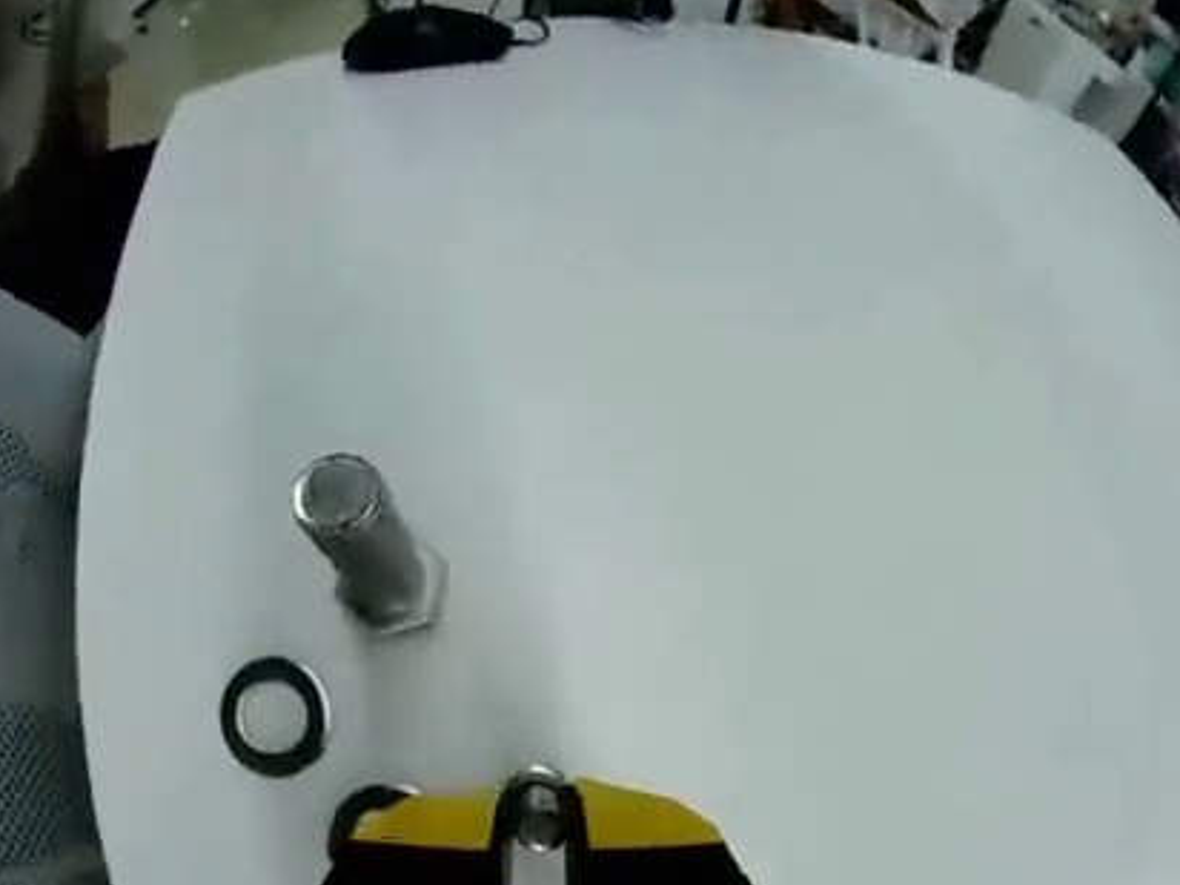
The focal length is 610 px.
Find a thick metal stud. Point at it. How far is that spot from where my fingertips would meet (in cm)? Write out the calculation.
Where the fingertips would meet: at (561, 769), depth: about 12.8 cm
Thick metal stud: at (362, 539), depth: about 12.2 cm
Forward = object depth - fingertip depth = 12.2 - 12.8 = -0.6 cm
Right of the fingertips: about -4.2 cm
Down from the fingertips: about -5.2 cm
Total distance = sqrt(forward^2 + right^2 + down^2) = sqrt((-0.6)^2 + (-4.2)^2 + (-5.2)^2) = 6.7 cm
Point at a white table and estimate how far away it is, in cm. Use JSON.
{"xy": [846, 462], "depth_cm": 19.9}
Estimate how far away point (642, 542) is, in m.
0.188
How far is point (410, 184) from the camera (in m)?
0.258
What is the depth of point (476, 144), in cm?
27.2
